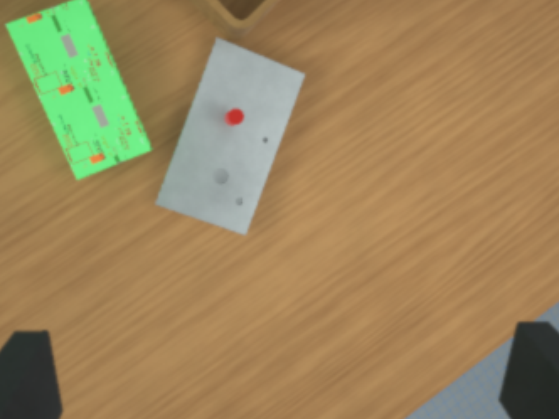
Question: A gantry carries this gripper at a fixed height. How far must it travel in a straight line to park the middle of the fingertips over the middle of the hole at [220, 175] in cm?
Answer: approx. 2.8 cm

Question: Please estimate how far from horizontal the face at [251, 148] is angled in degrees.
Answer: approx. 0 degrees

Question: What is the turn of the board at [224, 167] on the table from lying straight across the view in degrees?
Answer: approx. 69 degrees

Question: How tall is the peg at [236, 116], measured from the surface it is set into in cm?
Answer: approx. 3.2 cm

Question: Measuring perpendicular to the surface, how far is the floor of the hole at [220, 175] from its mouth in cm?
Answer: approx. 0.6 cm

